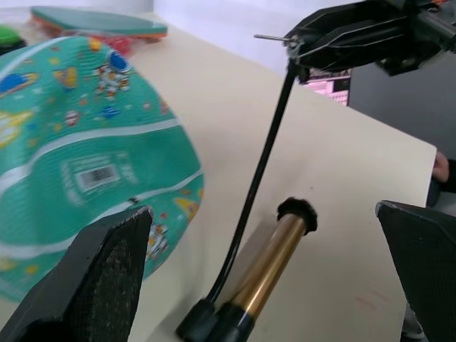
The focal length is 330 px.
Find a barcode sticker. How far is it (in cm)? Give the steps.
Location: (90, 179)
Endpoints: (78, 183), (116, 170)
Span in pixels = √((116 − 78)² + (183 − 170)²) = 40 px
True span ≈ 2.5 cm
Distance = focal length × true span ÷ span in pixels = 330 × 2.5 ÷ 40 = 20.6 cm
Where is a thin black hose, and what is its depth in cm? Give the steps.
Location: (290, 73)
Endpoints: (212, 302), (295, 65)
Span in pixels = √((295 − 212)² + (302 − 65)²) = 251 px
True span ≈ 17.3 cm
Distance = focal length × true span ÷ span in pixels = 330 × 17.3 ÷ 251 = 22.7 cm
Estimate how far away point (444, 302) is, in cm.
7.2
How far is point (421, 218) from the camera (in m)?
0.081
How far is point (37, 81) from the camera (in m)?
0.167
